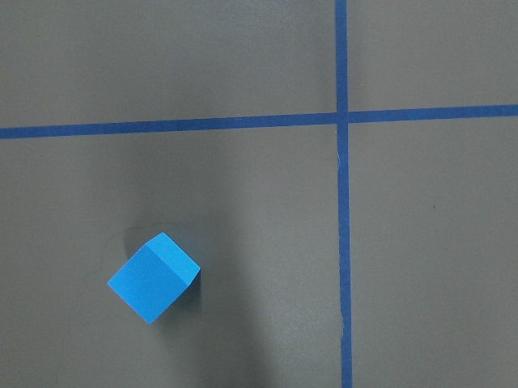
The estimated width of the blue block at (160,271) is 0.065 metres.
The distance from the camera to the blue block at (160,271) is 0.304 metres.
